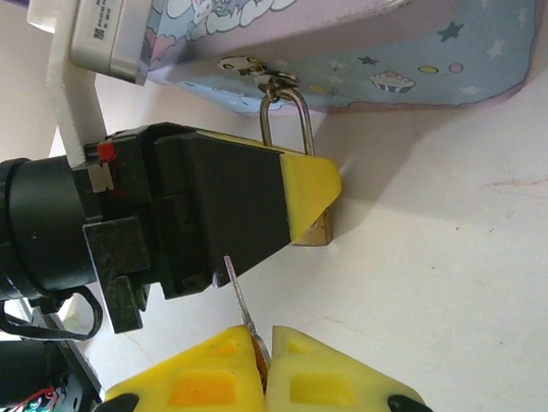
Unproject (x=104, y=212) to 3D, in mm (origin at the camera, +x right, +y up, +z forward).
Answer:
(-56, -2, 130)

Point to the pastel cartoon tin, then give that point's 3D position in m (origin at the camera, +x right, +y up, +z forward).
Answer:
(362, 23), at (0.024, 0.051, 0.112)

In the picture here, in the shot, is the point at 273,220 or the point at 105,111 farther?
the point at 105,111

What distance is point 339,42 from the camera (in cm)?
12.7

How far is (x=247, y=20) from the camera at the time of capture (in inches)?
5.77

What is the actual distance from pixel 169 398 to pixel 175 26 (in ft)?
0.573

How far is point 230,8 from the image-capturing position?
0.157 metres

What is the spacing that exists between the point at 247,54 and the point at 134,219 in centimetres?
7.5

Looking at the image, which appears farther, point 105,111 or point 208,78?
point 105,111

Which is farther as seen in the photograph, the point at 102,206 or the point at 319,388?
the point at 102,206

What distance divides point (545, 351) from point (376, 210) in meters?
0.078

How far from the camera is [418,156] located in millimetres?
169

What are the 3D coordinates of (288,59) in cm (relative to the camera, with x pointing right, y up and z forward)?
(0.5, 5.5, 14.9)

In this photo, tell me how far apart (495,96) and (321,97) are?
0.072 m

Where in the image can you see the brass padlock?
(318, 229)

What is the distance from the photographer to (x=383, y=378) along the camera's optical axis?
2.73 inches

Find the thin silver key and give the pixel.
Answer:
(237, 294)

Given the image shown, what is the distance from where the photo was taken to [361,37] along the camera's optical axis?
12.0 centimetres

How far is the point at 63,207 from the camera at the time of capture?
145 mm

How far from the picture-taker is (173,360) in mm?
74
